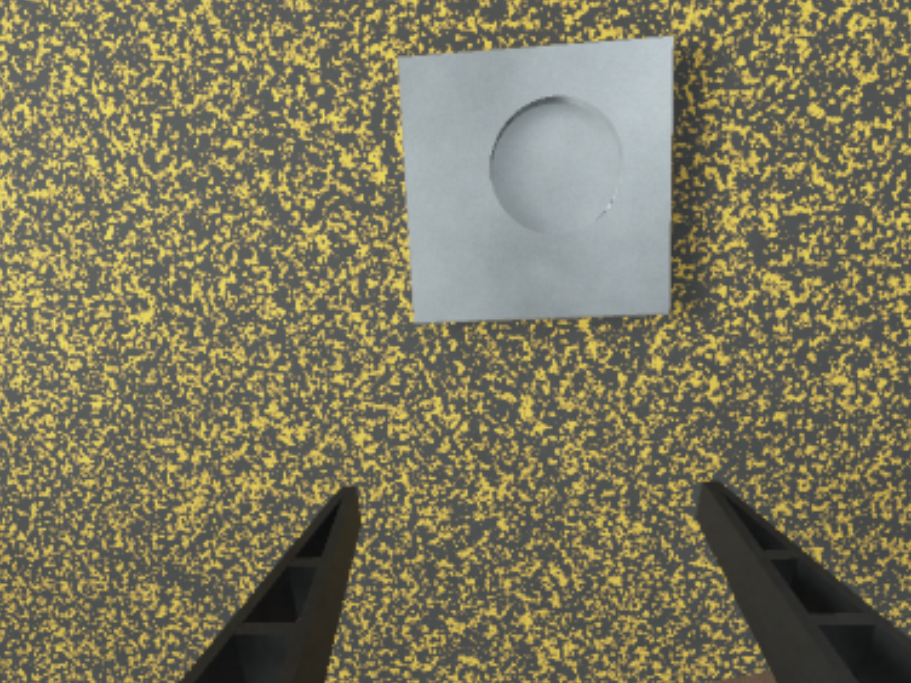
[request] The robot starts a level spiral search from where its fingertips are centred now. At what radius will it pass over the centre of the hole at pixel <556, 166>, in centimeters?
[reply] 7 cm
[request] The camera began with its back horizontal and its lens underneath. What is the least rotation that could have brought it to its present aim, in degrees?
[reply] 9 deg
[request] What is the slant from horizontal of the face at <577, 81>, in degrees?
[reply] 0 deg
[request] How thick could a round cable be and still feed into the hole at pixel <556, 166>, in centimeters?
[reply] 4 cm
